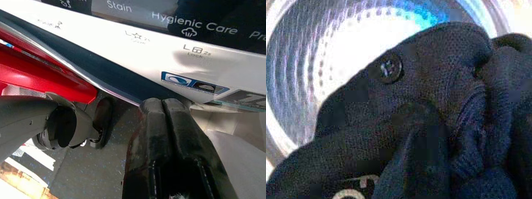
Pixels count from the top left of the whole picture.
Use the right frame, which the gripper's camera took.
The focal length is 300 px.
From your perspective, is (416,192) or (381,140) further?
(381,140)

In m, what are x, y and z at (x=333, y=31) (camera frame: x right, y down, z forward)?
(-0.086, -0.092, 0.412)

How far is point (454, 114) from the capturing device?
8.5 cm

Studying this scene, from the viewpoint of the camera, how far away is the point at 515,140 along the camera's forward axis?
0.075 m

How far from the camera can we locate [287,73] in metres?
0.419

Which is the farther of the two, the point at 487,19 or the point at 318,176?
the point at 487,19

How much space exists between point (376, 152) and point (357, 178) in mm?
12

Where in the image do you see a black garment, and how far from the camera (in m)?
(446, 83), 0.093 m

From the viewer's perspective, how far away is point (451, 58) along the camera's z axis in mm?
96

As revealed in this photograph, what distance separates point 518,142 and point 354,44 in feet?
1.187

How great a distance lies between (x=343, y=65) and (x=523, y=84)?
34.5cm

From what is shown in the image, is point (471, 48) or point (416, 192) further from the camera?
point (471, 48)

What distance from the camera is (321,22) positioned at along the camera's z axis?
0.411 meters

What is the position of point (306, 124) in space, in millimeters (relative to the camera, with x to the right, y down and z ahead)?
(-124, 34, 429)

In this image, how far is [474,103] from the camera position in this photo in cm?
8.3

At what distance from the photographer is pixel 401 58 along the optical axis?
0.368 feet

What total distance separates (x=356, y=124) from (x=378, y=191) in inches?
1.55

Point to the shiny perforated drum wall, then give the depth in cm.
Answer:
(329, 33), 41.3 cm

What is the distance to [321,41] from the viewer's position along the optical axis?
414 millimetres
